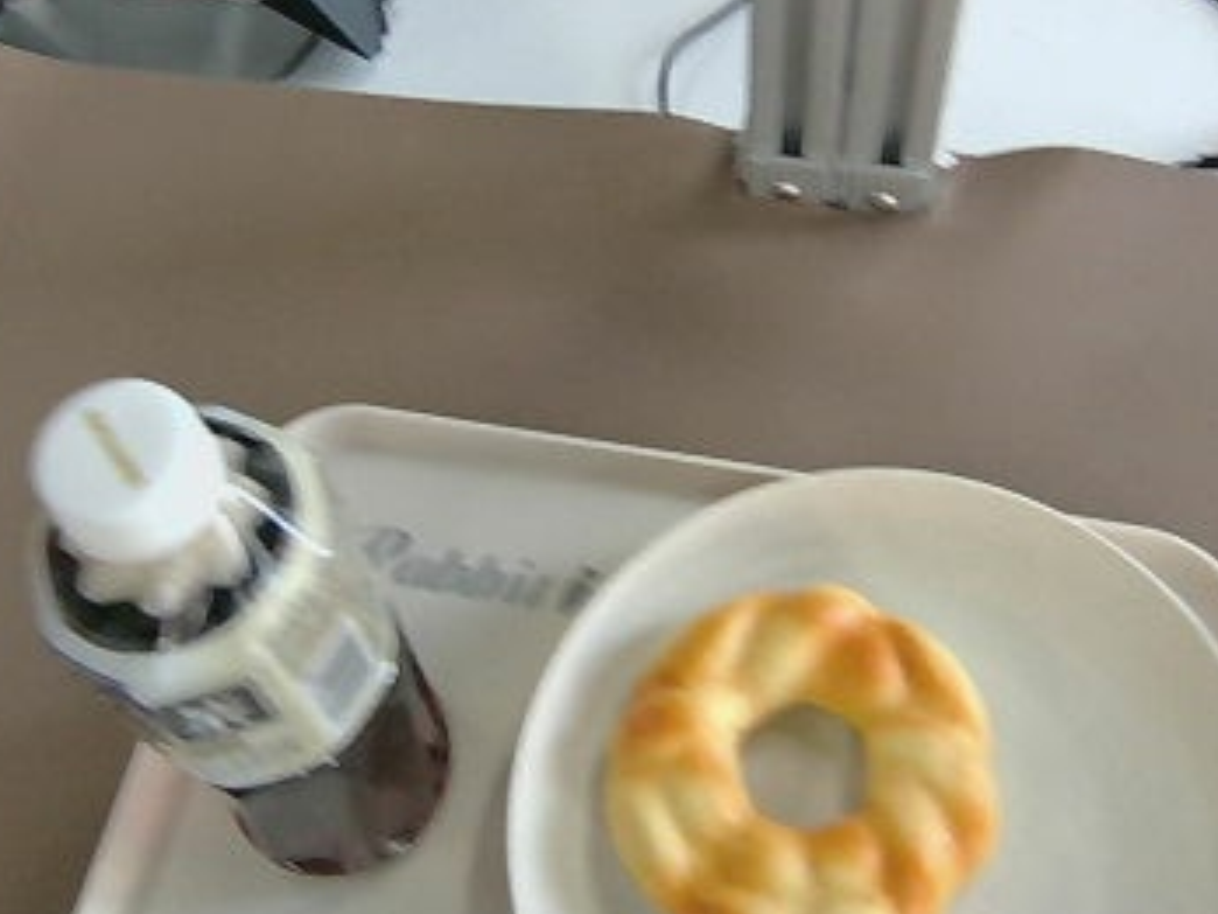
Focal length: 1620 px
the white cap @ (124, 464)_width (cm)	3.5
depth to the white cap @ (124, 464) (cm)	32.3
